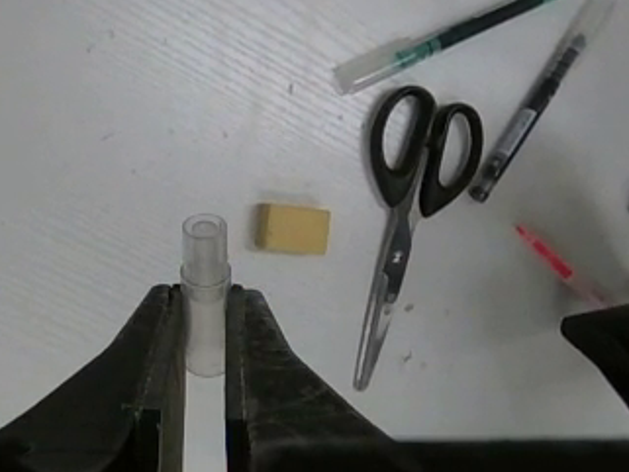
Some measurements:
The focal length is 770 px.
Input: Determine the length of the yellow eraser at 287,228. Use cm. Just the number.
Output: 3.5
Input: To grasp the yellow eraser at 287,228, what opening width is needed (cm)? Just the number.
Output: 2.2
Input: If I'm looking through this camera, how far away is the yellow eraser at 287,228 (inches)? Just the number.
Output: 14.2
